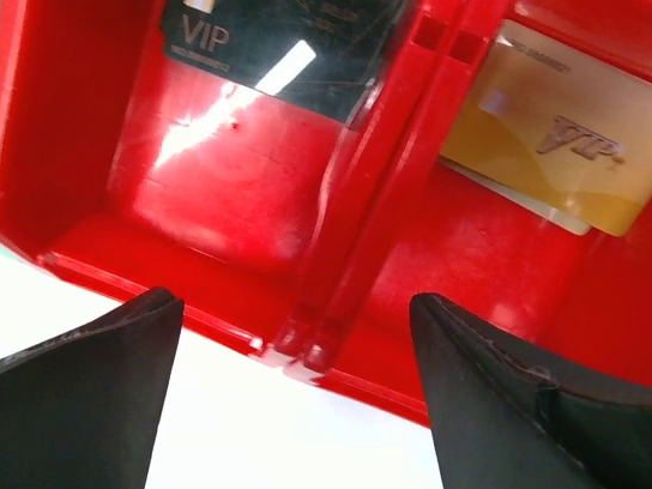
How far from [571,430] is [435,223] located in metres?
0.159

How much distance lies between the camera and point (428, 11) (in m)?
0.126

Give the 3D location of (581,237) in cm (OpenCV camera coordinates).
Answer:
(11.5, -0.3, 21.7)

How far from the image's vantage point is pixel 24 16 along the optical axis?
0.429ft

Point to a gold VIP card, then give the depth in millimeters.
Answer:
[557,128], 192 millimeters

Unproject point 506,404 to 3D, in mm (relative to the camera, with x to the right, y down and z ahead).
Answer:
(31, 28, 83)

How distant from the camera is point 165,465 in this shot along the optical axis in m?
0.271

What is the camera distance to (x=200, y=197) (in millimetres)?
221

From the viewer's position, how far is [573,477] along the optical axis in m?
0.063

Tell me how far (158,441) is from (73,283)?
0.126m

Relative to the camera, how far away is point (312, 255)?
0.152 metres

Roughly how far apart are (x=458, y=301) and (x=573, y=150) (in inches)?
3.25

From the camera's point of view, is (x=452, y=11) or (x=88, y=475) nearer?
(x=88, y=475)

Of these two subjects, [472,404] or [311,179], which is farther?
[311,179]

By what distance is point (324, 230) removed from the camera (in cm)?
14.8

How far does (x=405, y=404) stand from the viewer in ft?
0.637

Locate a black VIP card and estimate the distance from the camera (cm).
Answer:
(282, 32), 19.0 cm

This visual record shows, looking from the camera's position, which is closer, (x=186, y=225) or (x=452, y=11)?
(x=452, y=11)

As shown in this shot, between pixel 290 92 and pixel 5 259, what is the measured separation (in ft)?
0.570
